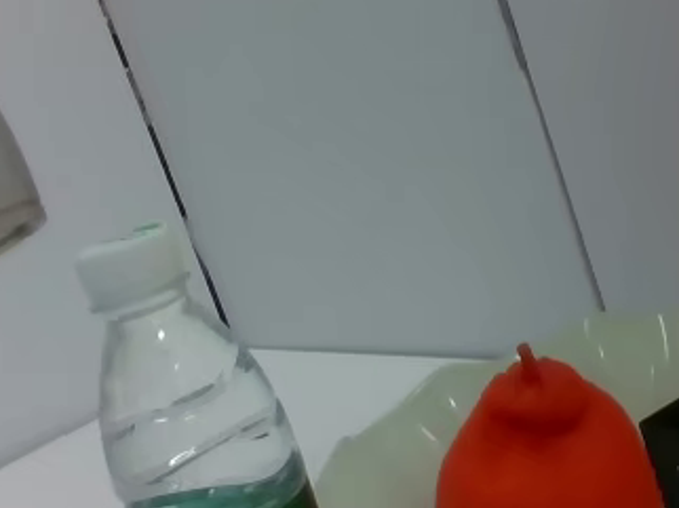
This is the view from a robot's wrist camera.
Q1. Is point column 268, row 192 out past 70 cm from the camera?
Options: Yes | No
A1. Yes

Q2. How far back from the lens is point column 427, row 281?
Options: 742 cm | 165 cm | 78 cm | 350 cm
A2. 78 cm

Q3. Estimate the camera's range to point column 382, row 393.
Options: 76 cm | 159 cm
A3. 76 cm

